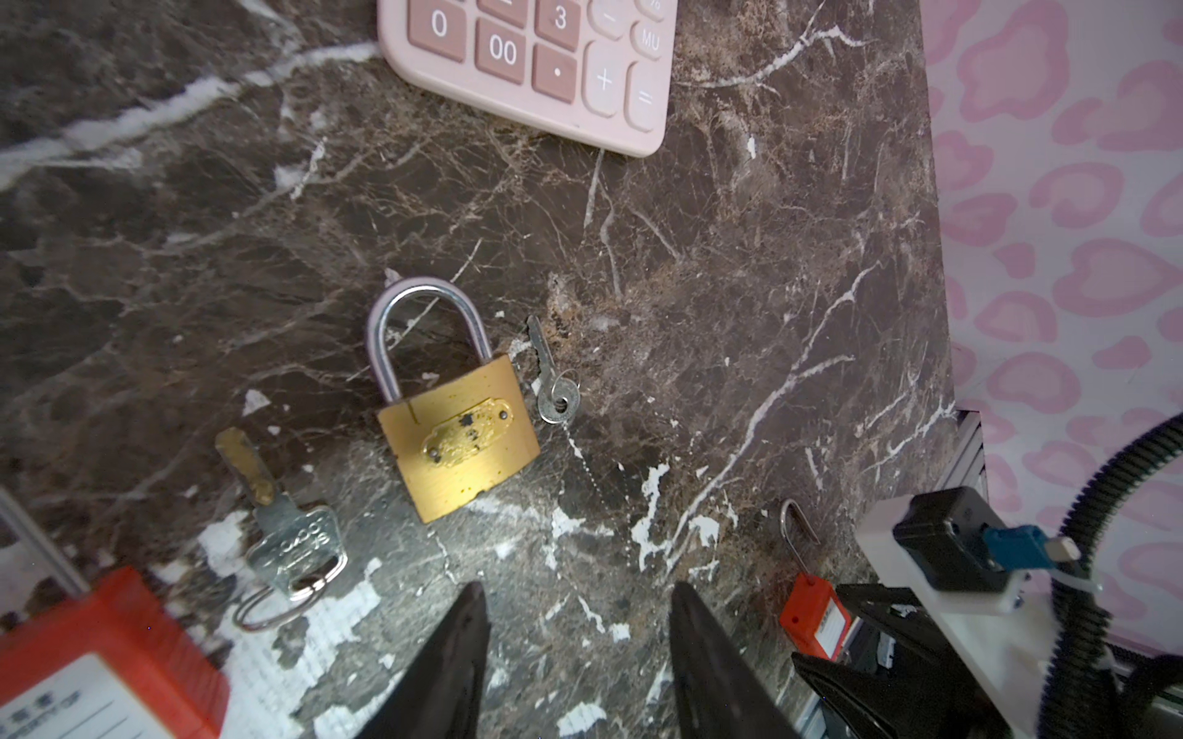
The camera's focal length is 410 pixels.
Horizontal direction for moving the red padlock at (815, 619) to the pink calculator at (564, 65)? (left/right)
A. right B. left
B
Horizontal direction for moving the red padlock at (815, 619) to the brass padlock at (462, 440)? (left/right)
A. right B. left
B
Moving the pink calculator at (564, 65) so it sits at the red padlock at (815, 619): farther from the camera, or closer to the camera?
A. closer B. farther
B
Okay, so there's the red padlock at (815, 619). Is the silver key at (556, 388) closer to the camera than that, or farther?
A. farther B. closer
B
